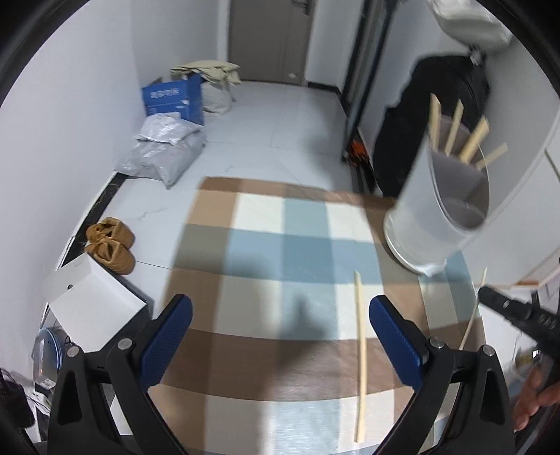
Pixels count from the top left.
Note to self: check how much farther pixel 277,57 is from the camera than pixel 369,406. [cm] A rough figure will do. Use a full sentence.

The depth of pixel 277,57 exceeds that of pixel 369,406 by 147 centimeters.

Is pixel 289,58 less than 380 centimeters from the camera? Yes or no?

yes

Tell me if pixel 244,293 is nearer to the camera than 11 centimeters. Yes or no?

no

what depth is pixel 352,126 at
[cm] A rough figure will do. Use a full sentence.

The scene depth at pixel 352,126 is 89 centimeters.

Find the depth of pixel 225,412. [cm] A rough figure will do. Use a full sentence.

Seen from the camera, pixel 225,412 lies at a depth of 14 centimeters.

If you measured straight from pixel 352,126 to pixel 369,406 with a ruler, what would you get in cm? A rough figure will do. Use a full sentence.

A string stretched from pixel 352,126 to pixel 369,406 would measure 105 centimeters.

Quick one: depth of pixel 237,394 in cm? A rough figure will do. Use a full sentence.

Measured from the camera, pixel 237,394 is 16 centimeters away.

